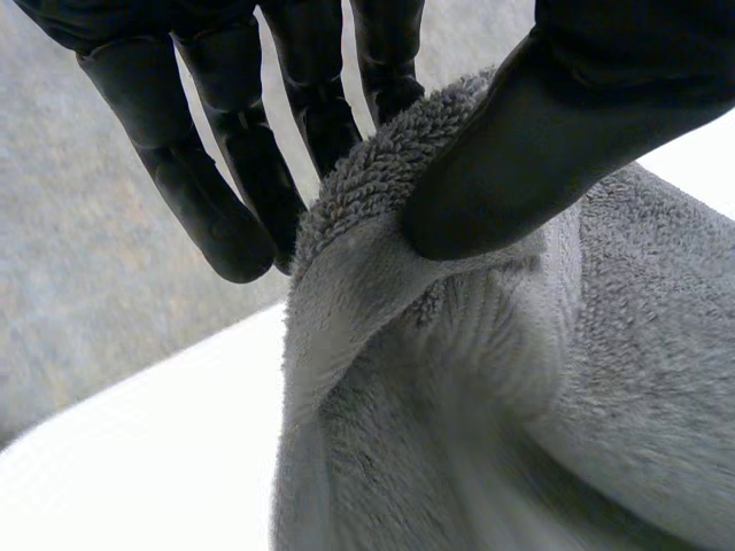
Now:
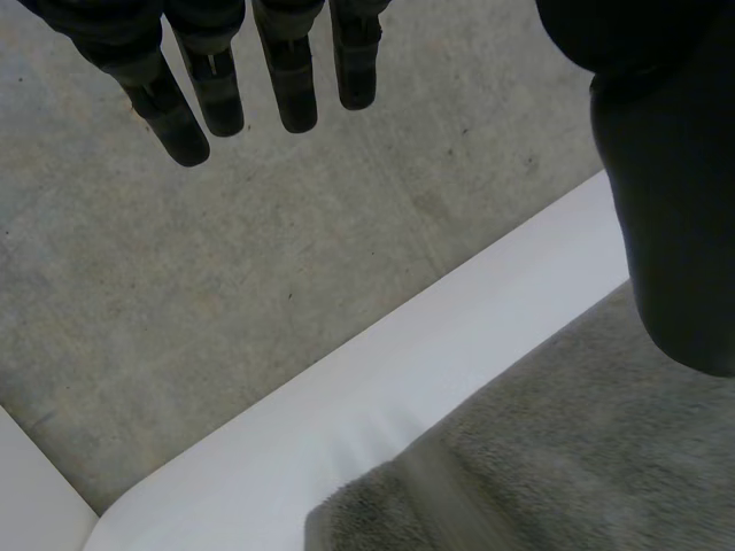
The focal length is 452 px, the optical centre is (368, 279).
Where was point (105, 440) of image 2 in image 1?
[14, 376]
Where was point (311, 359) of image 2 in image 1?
[234, 319]
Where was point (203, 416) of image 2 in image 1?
[120, 362]
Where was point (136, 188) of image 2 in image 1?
[66, 128]
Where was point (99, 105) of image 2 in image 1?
[29, 30]
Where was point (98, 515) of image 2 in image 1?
[1, 447]
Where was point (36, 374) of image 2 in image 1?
out of view
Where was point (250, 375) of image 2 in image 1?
[172, 328]
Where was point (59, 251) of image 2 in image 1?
out of view
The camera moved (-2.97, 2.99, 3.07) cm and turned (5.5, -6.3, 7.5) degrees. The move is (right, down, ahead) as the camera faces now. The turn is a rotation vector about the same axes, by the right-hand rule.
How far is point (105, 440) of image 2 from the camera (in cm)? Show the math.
Match in image 1: (14, 376)
Lens distortion: small
With the camera's turn undone = (14, 376) rotated by (-5.5, 6.3, -7.5) degrees = (97, 454)
Shift in y = 454 − 440 = 14 px
Pixels from centre = 454 − 279 = 175 px
Depth = (focal length × move down − pixels from centre × move ahead) / shift = (452 × 2.99 − 175 × 3.07) / 14 = (1351.48 − 537.25) / 14 = 814.23 / 14 = 58.2 cm
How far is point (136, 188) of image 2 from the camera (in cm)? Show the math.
Match in image 1: (66, 128)
Lens distortion: small
With the camera's turn undone = (66, 128) rotated by (-5.5, 6.3, -7.5) degrees = (126, 216)
Shift in y = 216 − 188 = 28 px
Pixels from centre = 216 − 279 = -63 px
Depth = (focal length × move down − pixels from centre × move ahead) / shift = (452 × 2.99 − (-63) × 3.07) / 28 = (1351.48 − (-193.41)) / 28 = 1544.89 / 28 = 55.2 cm
